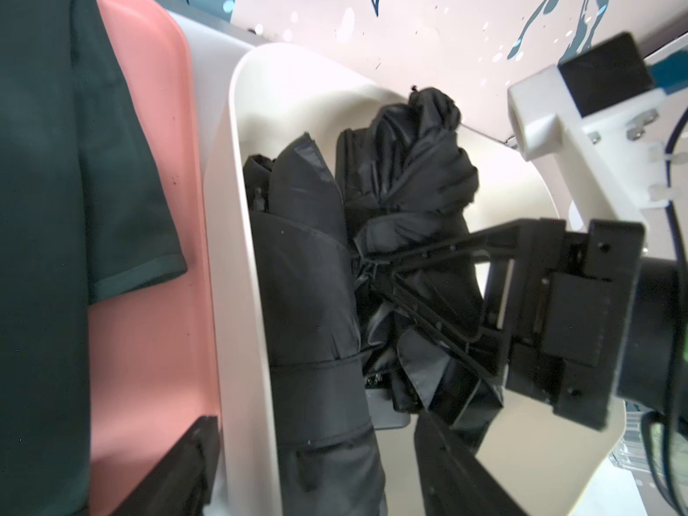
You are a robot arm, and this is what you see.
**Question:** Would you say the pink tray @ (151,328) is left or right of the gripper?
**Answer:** left

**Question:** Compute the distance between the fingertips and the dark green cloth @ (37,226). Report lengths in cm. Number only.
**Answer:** 13.6

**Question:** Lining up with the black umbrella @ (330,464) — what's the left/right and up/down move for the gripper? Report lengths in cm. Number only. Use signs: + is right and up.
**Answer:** (+0.5, -2.9)

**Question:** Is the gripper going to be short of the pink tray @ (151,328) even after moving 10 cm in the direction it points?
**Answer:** no

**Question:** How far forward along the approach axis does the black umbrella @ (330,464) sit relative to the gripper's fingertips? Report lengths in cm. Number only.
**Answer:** 0.5

